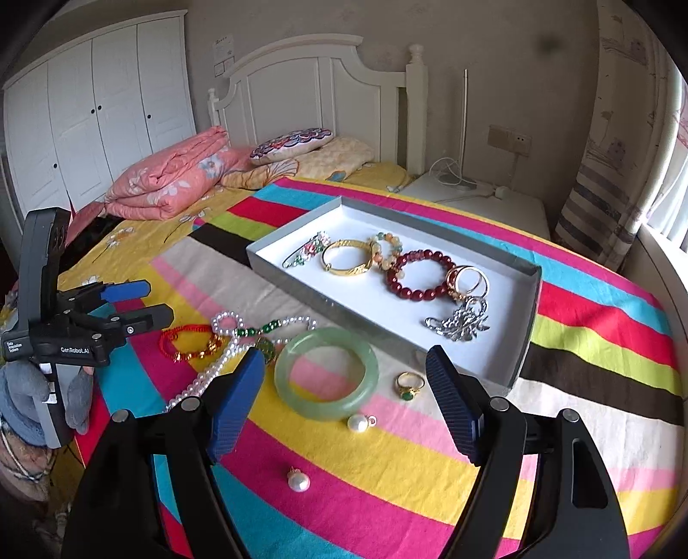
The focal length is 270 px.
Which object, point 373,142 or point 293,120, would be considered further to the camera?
point 293,120

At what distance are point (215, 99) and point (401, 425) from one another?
7.201 ft

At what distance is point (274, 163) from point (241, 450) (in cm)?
105.9

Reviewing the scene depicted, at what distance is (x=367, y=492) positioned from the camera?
13.2 cm

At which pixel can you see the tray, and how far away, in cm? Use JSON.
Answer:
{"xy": [522, 339], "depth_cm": 18.9}

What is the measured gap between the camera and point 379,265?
0.279 metres

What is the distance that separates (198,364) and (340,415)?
0.143m

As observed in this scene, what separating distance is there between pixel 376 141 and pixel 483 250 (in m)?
1.010

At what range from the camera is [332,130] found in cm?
116.4

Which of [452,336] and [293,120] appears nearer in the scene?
[452,336]

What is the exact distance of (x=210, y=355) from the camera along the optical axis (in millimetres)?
220

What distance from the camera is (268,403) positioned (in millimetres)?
185

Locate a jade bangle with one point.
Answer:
(327, 378)

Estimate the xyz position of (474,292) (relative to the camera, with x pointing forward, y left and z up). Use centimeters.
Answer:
(26.0, -13.7, -0.9)

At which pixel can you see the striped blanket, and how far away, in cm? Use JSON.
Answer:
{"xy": [386, 465], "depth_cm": 14.6}

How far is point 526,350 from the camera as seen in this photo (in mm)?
164

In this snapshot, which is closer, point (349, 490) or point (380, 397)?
point (349, 490)

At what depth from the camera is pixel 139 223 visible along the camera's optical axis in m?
0.942

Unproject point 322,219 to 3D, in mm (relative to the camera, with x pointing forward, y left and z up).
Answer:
(372, 33, 93)

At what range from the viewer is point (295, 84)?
42.64 inches
